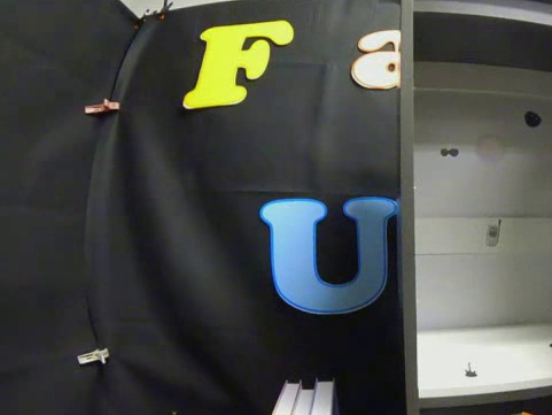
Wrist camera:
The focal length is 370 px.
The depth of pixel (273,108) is 90.8 centimeters.
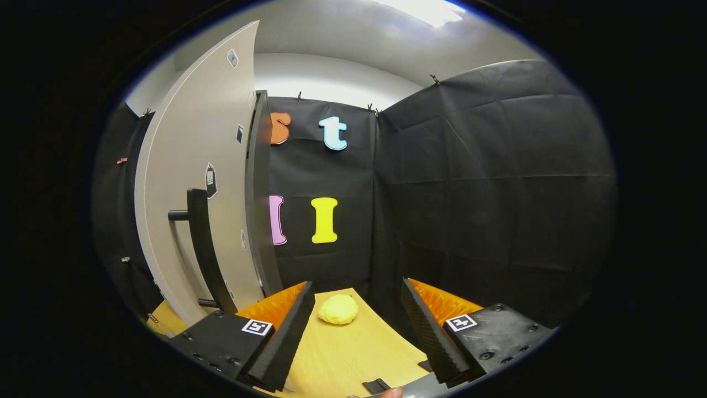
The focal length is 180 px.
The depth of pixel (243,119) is 26.2 centimeters.
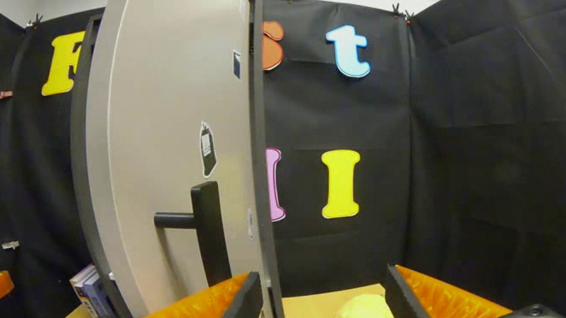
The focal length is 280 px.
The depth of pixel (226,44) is 29.7 centimeters.
